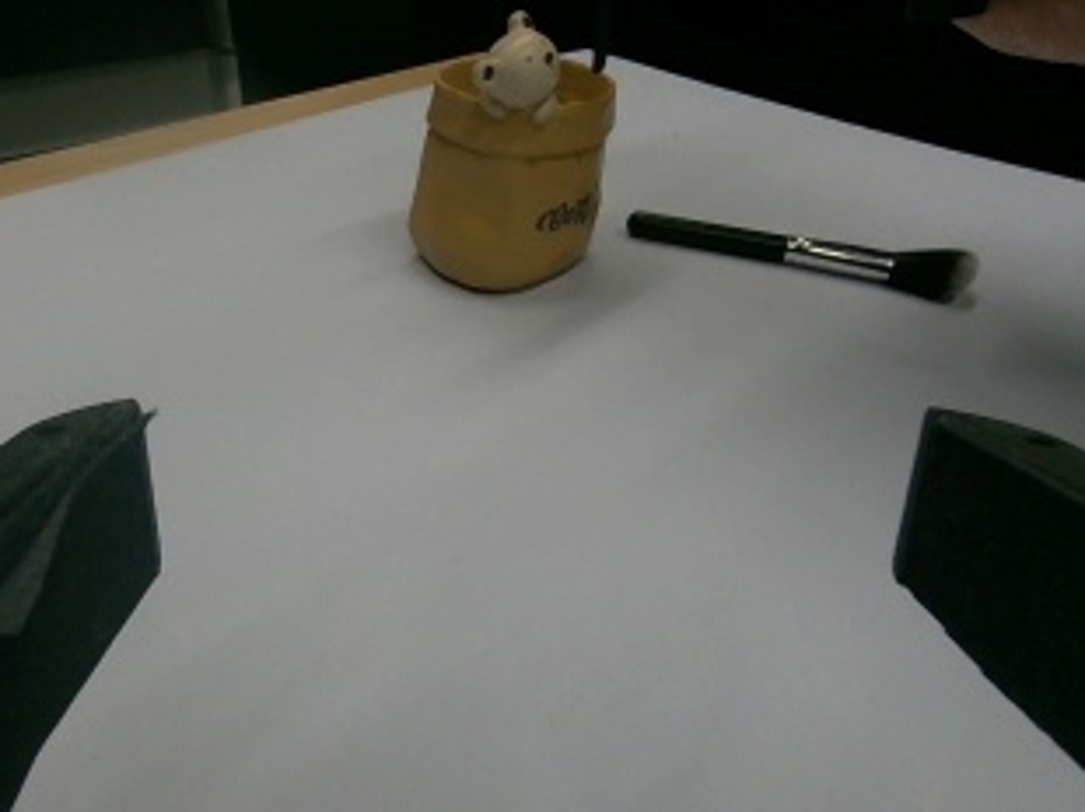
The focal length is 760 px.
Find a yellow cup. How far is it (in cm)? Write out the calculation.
Position in the image: (505, 197)
Edge pixels: (423, 159), (599, 189)
Apparent span = sqrt((599 - 423)^2 + (189 - 159)^2) = 179 px
True span: about 7.4 cm
Depth = focal length * true span / apparent span = 760 * 7.4 / 179 = 31.4 cm
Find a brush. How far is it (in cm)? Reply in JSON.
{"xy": [929, 274], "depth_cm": 32.9}
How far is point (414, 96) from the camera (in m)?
0.53
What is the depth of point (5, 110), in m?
1.51
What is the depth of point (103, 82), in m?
1.60
